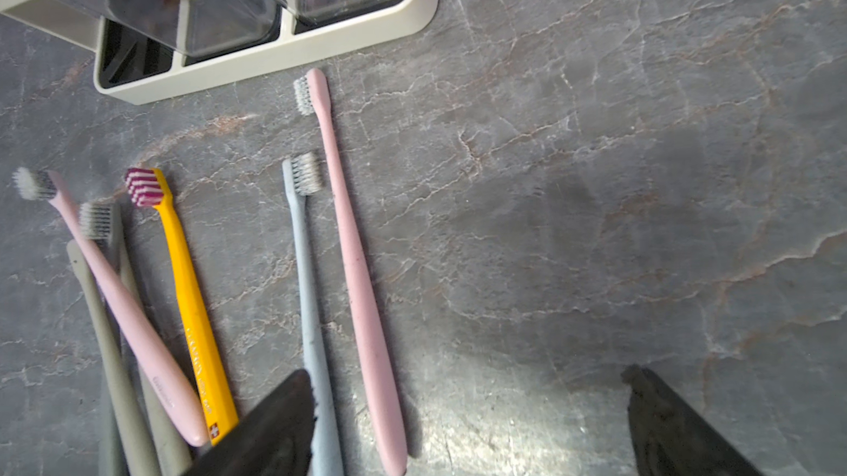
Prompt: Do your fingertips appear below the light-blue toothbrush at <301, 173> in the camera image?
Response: Yes.

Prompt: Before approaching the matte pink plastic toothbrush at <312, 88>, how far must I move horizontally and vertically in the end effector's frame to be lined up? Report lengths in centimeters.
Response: Left 8 cm, then up 5 cm.

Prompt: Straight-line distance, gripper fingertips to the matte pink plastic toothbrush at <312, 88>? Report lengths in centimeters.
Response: 16 cm.

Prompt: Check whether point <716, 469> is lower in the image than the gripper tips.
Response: Yes.

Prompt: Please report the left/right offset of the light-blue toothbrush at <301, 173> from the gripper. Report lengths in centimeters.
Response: Left 9 cm.

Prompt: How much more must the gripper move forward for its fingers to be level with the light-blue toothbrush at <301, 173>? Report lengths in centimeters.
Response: 11 cm.

